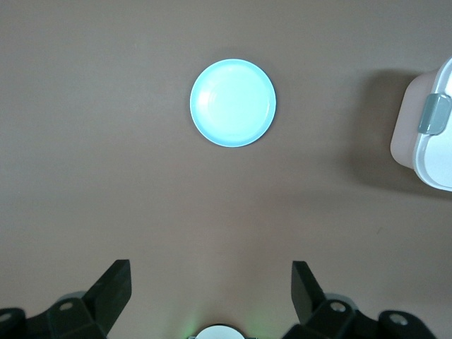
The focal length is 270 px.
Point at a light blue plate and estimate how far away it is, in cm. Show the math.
Position in the image: (233, 98)
Endpoints: (233, 59), (233, 146)
Size in the image = 146 − 59 = 87 px
Real size ≈ 18.4 cm
Depth = focal length × real size ÷ size in the image = 270 × 18.4 ÷ 87 = 57.1 cm
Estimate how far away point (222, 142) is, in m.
0.61
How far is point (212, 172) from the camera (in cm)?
64.0
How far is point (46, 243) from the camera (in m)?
0.70
